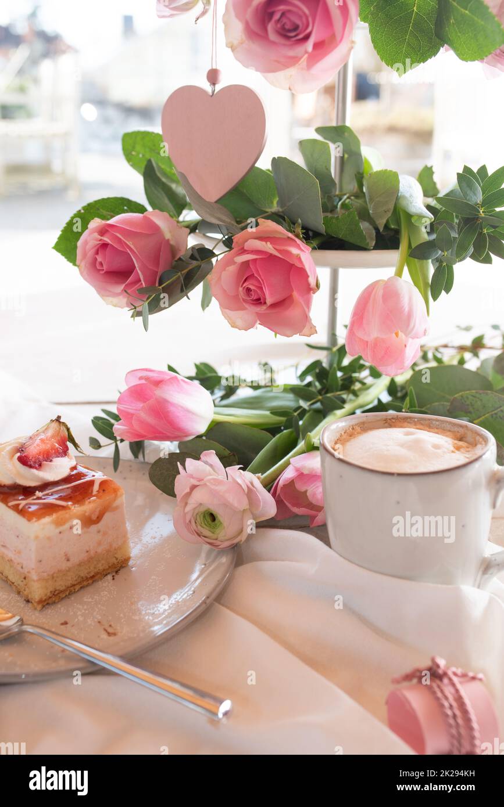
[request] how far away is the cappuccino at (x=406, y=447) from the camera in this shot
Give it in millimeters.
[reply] Close to 553mm.
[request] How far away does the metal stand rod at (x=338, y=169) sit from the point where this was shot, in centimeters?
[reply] Roughly 71.9cm.
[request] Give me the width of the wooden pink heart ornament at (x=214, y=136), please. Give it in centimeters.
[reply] It measures about 5.7cm.
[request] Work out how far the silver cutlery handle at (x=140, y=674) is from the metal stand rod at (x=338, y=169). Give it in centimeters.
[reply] Best guess: 35.3cm.
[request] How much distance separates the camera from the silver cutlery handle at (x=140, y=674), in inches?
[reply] Approximately 20.5in.
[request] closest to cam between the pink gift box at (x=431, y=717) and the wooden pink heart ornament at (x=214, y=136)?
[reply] The closer one is the pink gift box.
